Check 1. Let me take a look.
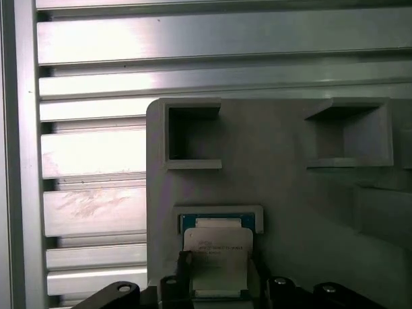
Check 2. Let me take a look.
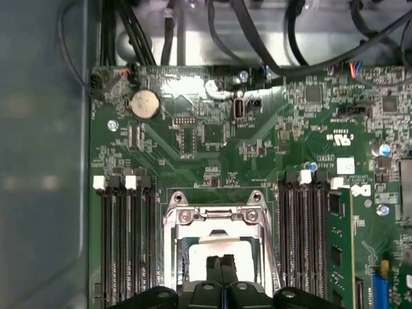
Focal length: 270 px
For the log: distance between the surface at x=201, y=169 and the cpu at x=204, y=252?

around 0.06 metres

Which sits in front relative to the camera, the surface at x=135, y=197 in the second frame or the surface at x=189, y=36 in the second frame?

the surface at x=135, y=197 in the second frame

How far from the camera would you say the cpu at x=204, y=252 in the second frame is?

around 0.17 metres

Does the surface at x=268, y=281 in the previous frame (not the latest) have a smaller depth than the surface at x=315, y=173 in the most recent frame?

yes

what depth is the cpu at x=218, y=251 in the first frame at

around 0.16 metres

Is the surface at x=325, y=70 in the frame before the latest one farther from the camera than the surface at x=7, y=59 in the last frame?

yes

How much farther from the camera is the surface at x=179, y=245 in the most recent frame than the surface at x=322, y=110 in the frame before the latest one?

0.03 metres

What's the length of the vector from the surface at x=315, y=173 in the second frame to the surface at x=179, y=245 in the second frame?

around 0.10 metres

